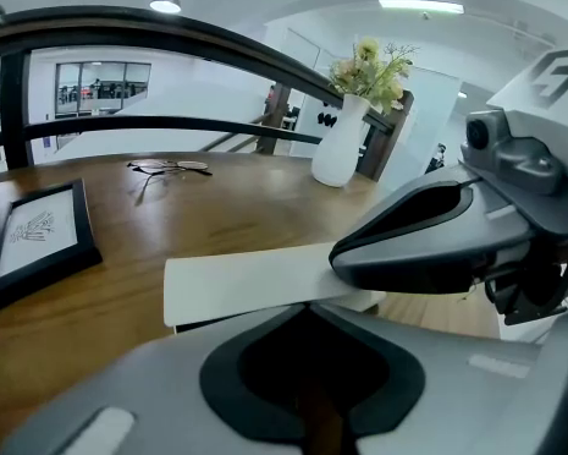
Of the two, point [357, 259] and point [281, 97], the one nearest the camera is point [357, 259].
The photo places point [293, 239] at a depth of 20.9 centimeters.
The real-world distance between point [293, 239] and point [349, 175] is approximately 27.2 centimeters.
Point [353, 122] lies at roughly 33.9 centimeters from the camera.
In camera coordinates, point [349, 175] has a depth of 39.9 centimeters.
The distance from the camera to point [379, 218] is 10.9 centimeters.
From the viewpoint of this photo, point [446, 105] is 179.1 centimeters away.
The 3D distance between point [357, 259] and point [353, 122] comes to 35.9 centimeters.
